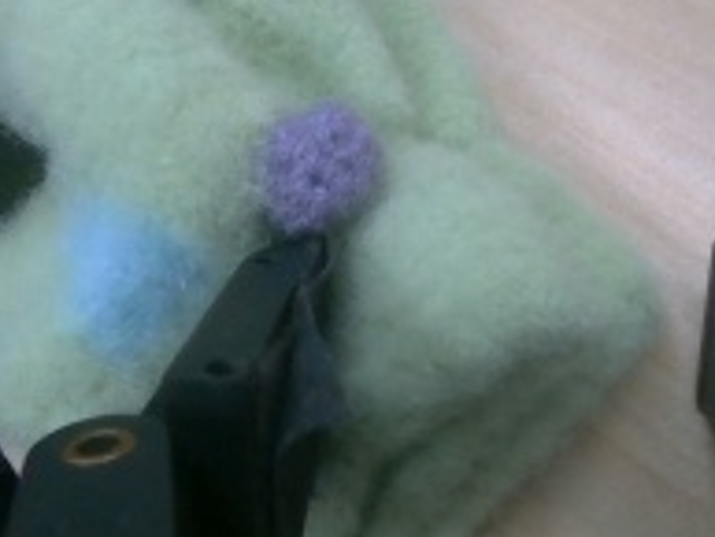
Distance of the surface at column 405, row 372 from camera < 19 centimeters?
Yes.

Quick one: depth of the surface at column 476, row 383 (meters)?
0.087 meters.

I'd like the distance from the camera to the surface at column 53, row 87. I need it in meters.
0.102 meters.

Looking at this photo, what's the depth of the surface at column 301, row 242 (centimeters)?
9.3 centimeters.

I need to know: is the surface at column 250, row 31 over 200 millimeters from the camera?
No.

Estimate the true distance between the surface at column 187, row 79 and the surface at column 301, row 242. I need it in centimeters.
2.4 centimeters.

